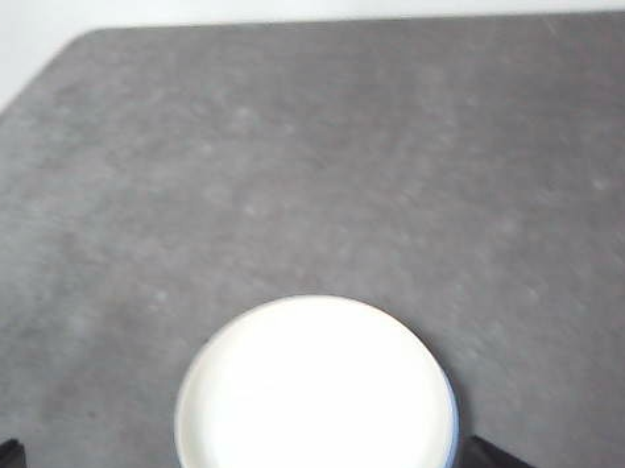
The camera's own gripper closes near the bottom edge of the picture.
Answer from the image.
Q: which way to nudge the arm for the white plate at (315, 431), left or right
Tell me briefly.
A: I'd say right.
Q: Given the gripper's current pointing direction, how far ahead of the fingertips is the white plate? Roughly is fine. Tell me briefly.
A: The white plate: 11 inches.
